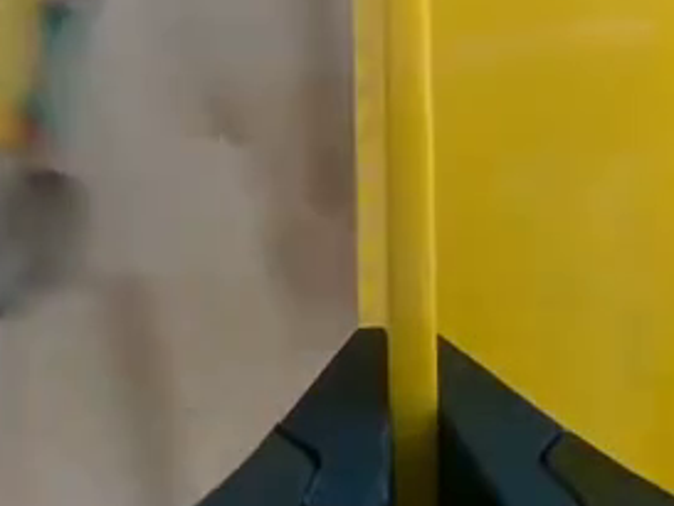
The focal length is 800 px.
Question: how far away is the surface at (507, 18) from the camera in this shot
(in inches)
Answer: 7.6

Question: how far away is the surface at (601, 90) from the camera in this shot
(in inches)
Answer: 7.9

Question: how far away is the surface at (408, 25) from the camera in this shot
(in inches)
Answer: 3.8

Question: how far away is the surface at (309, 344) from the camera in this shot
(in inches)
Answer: 12.6

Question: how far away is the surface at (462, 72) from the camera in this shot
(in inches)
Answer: 7.5

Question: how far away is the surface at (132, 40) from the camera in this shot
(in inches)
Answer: 12.0

